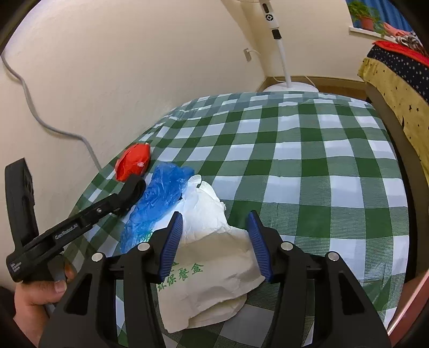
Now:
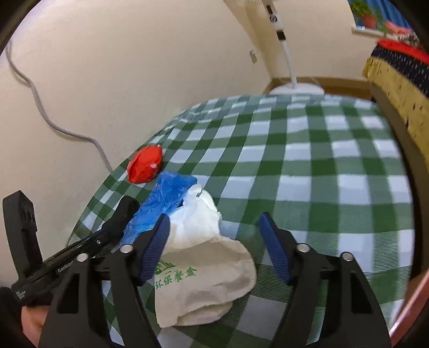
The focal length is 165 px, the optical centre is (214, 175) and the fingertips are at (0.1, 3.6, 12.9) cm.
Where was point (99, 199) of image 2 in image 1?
[87, 197]
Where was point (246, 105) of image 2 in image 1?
[236, 103]
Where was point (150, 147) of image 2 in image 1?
[138, 145]
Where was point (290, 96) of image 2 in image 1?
[282, 94]
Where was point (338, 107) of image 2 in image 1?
[331, 106]
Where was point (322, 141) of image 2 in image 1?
[313, 140]
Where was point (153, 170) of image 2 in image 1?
[140, 169]
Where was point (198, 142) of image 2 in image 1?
[187, 140]
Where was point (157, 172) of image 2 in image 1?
[144, 170]
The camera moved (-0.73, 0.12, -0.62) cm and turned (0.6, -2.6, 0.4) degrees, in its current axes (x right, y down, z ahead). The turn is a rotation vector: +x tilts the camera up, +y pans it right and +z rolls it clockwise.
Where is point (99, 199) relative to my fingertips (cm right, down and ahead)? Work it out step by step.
Match in image 1: (87, 197)
Lens distortion: too large to triangulate
Depth by eye ≈ 25.9 cm
Right of the camera ≈ -22.2 cm
Down from the camera ≈ 4.4 cm
From the fingertips = (right, down, depth) − fingertips = (-22.2, 4.4, 25.9) − (0.1, 3.6, 12.9) = (-22.3, 0.8, 13.0) cm
Between the fingers? no
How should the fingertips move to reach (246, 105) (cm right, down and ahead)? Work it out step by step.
Match in image 1: (236, 103)
Lens distortion: small
With the camera's turn undone = (236, 103) rotated by (-0.6, 2.6, -0.4) degrees = (243, 104)
Parallax in x = 243 − 246 = -3 px, too small to triangulate
Depth by eye ≈ 28.6 cm
Right of the camera ≈ 6.0 cm
Down from the camera ≈ -13.2 cm
From the fingertips = (right, down, depth) − fingertips = (6.0, -13.2, 28.6) − (0.1, 3.6, 12.9) = (5.9, -16.8, 15.7) cm
Between the fingers? no
